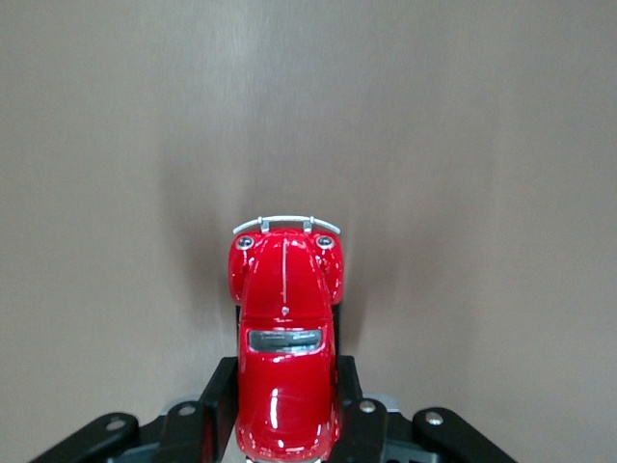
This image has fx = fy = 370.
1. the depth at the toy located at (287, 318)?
0.137 metres
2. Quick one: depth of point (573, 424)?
0.185 metres
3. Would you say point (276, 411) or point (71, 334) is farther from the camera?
Point (71, 334)
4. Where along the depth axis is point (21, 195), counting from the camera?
0.154 metres
